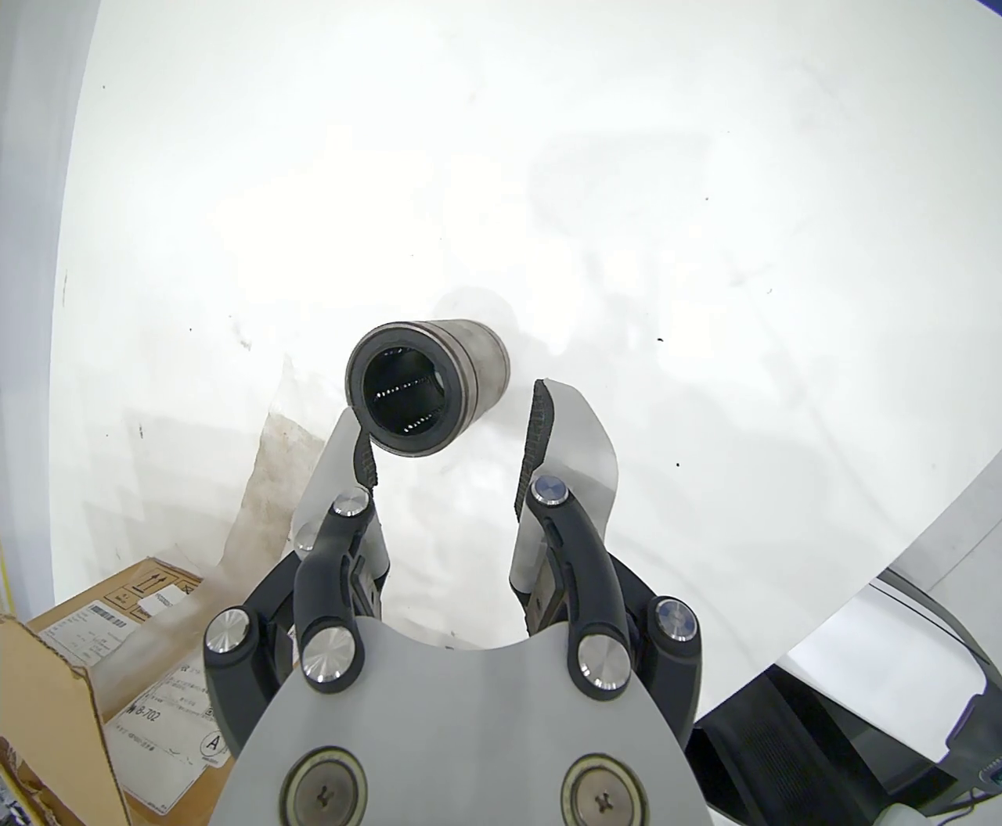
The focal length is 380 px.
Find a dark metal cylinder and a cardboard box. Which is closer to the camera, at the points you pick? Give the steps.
Dark metal cylinder: pixel (419, 382), depth ≈ 18.9 cm
Cardboard box: pixel (175, 709), depth ≈ 22.1 cm
Compare the depths: 18.9 < 22.1
Closer: dark metal cylinder
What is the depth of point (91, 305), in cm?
31.2
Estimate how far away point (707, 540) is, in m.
0.177
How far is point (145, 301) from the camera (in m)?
0.285
